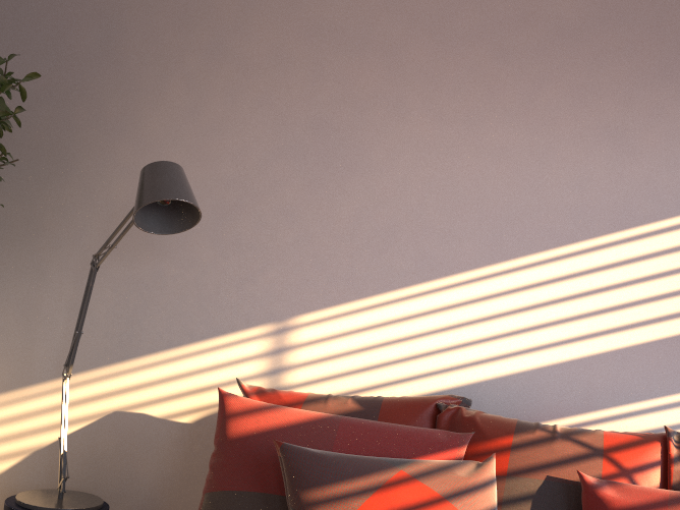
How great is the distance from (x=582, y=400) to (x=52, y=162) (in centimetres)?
214

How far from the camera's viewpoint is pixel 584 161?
286 centimetres

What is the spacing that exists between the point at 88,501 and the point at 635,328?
6.20 feet

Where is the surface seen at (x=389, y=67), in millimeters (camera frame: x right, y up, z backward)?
(169, 635, -3099)

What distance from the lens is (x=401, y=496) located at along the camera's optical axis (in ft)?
7.24

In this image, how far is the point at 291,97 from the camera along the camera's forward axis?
3207mm

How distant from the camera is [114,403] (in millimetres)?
3311

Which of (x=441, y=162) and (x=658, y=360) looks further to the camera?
(x=441, y=162)

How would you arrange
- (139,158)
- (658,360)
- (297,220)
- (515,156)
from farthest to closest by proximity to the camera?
(139,158)
(297,220)
(515,156)
(658,360)

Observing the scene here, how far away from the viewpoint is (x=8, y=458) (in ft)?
11.3

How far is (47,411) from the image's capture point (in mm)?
3398

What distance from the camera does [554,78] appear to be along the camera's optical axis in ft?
9.56

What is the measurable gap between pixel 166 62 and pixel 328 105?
662mm

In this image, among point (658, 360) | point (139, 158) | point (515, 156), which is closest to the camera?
point (658, 360)

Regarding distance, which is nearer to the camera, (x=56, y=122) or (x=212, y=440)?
(x=212, y=440)

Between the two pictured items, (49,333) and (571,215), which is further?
(49,333)

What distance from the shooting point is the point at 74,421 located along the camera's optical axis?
3.36 meters

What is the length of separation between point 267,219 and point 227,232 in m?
0.16

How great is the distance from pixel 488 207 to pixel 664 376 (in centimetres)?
77

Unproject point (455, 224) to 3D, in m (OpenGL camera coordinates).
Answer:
(0.38, 0.10, -2.97)

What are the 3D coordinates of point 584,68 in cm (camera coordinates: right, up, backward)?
(78, 59, -289)

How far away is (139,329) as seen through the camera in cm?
331

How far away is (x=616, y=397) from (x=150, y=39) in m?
2.10
